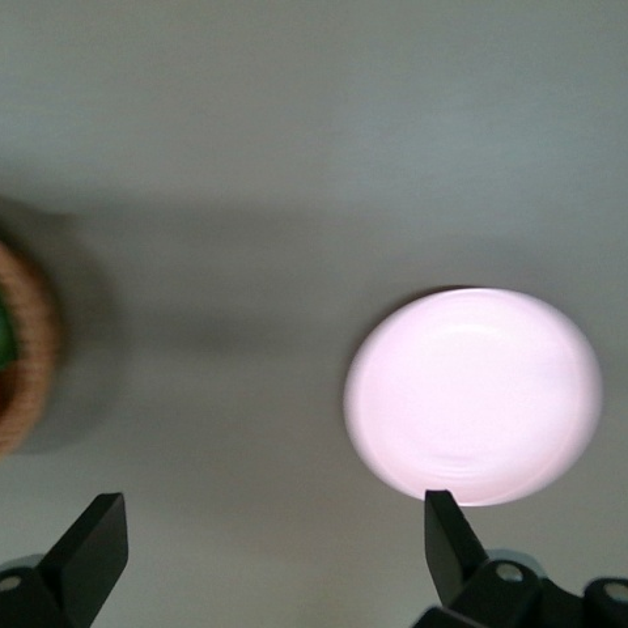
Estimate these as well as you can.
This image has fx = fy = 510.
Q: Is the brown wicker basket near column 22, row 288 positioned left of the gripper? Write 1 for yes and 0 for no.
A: 1
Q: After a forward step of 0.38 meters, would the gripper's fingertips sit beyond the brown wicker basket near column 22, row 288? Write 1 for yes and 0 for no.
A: 1
